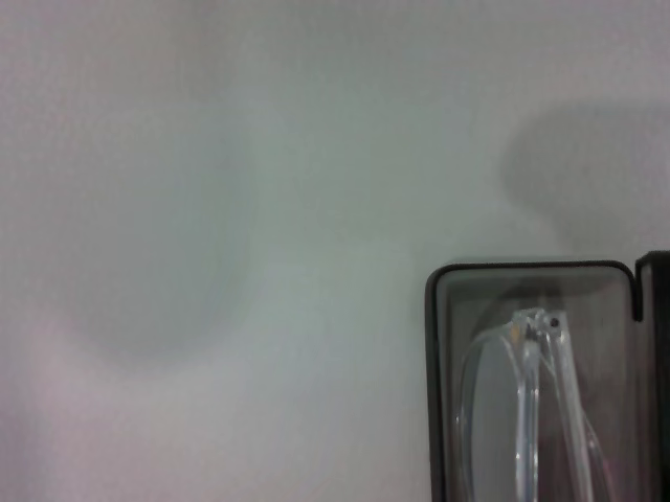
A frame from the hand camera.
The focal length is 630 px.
depth reading for point (27, 463) (inches) = 8.7
estimated depth of point (632, 167) (inches) = 9.2
point (395, 447) observed depth (inches) = 8.9
depth reading for point (532, 139) (inches) = 9.2
estimated depth of point (57, 242) (inches) = 8.8
camera-to-point (126, 449) distance (inches) = 8.8
point (214, 453) depth (inches) = 8.8
true distance point (27, 463) to point (395, 447) (inches) = 5.0
